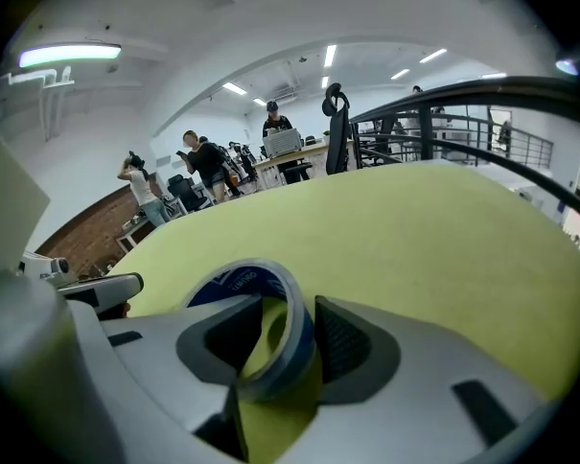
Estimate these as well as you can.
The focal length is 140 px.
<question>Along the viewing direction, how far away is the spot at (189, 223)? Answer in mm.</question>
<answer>Looks like 411 mm.</answer>
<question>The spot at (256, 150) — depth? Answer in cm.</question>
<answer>Close to 547.7 cm.</answer>
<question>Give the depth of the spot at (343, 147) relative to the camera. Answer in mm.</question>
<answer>Close to 677 mm.</answer>
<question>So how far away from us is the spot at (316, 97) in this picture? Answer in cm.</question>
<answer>430.2 cm or so.</answer>
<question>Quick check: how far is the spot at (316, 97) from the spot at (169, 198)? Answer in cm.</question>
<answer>601.9 cm</answer>
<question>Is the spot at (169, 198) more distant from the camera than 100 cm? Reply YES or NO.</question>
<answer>YES</answer>
